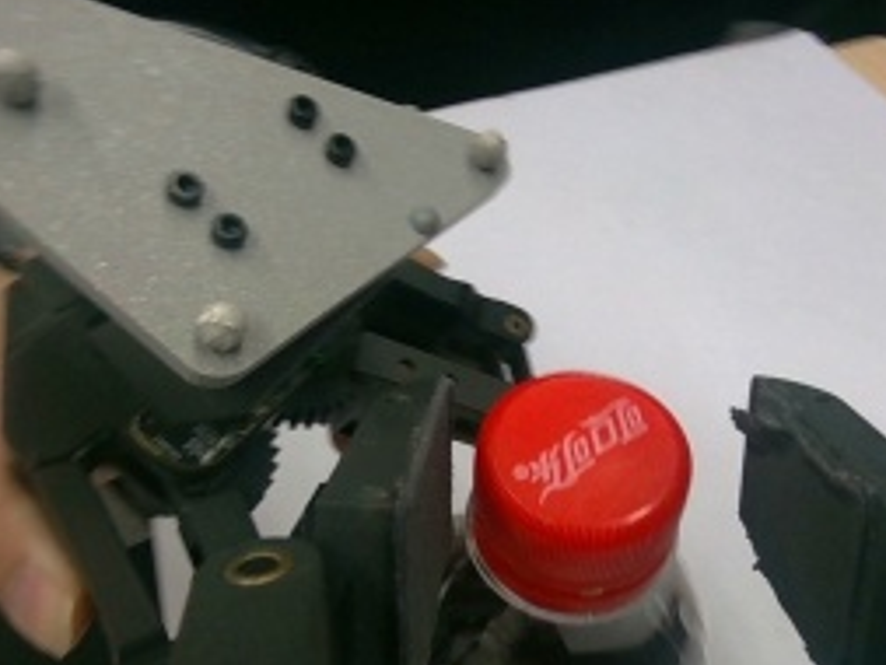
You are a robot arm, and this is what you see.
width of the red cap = 1.1 inches
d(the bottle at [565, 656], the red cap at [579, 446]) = 1.6 inches
